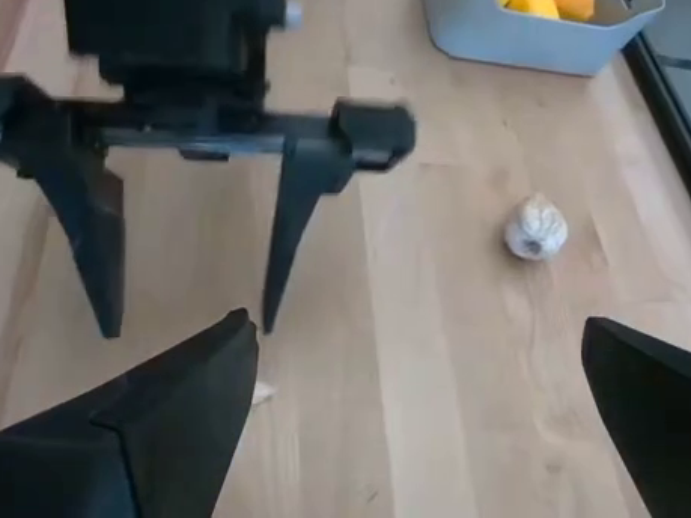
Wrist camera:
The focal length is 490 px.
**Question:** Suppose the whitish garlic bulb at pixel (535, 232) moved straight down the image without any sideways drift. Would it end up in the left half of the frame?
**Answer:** no

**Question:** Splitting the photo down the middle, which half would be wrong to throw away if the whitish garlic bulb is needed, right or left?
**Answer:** right

